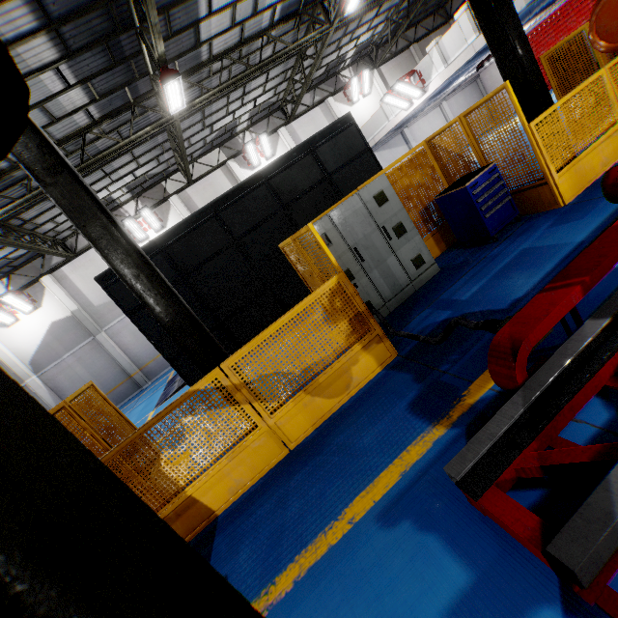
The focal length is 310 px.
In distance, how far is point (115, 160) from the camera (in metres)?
13.5

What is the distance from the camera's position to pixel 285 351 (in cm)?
403

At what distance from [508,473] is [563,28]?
28.1 m

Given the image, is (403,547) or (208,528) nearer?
(403,547)

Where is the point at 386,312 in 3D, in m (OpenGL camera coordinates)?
(1.48, -0.06, -5.90)

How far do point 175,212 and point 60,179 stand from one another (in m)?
15.7

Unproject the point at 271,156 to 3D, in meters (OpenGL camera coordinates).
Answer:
(-2.36, 9.67, -19.64)

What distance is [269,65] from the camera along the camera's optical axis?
1213cm

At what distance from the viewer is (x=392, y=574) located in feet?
7.06

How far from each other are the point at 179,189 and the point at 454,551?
66.9 feet

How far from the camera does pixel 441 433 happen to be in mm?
2895

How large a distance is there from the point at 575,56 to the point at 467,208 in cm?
514

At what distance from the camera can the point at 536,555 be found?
1712 mm

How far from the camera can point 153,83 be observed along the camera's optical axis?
10508 mm

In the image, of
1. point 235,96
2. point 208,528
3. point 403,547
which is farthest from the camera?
point 235,96

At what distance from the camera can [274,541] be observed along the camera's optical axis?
3.01 meters

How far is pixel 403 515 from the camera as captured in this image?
96.8 inches

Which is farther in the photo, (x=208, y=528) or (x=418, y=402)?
(x=208, y=528)

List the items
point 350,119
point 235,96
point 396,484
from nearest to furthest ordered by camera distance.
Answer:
point 396,484 → point 350,119 → point 235,96

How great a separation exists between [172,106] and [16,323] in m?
14.9

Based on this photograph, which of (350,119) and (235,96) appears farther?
(235,96)

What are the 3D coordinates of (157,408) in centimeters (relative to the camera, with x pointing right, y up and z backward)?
(-553, -366, -1130)

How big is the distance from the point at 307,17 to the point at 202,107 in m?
5.70
